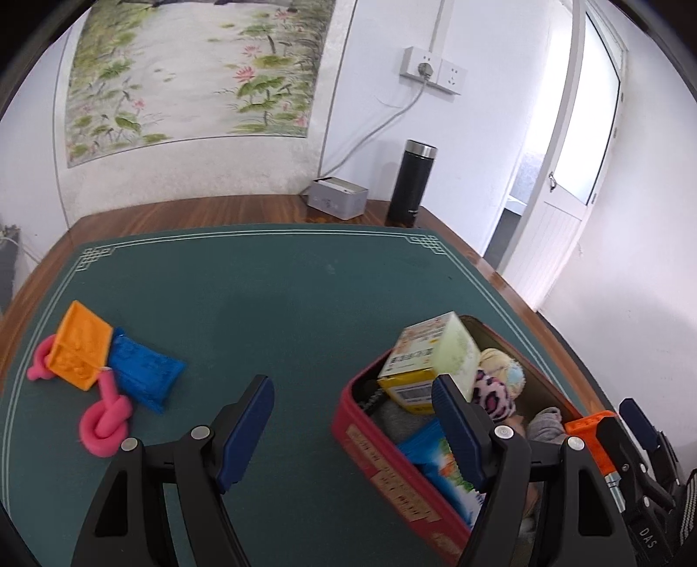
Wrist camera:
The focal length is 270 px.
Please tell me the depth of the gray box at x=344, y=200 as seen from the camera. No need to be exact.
It's roughly 507 mm from the lens.
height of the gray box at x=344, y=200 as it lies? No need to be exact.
It's 57 mm tall.
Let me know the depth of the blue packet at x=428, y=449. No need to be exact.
That's 141 mm.
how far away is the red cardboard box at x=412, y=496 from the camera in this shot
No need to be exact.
The red cardboard box at x=412, y=496 sits about 139 mm away.
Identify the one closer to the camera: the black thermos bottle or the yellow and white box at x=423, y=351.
The yellow and white box is closest.
